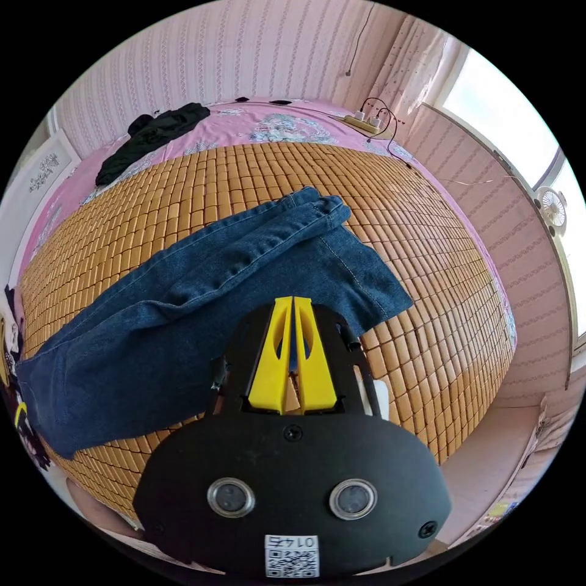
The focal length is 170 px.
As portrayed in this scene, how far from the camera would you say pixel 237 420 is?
4.7 centimetres

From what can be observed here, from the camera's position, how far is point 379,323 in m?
0.248

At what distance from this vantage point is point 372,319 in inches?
9.20

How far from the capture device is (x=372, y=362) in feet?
0.730

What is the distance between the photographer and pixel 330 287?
0.243 metres

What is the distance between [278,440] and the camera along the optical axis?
0.139 feet

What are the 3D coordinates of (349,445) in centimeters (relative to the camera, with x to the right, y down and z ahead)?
(1.7, 4.5, 4.0)

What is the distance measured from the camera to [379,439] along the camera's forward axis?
40 millimetres

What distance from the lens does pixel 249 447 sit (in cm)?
4.0

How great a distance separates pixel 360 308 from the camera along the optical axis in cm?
23.8
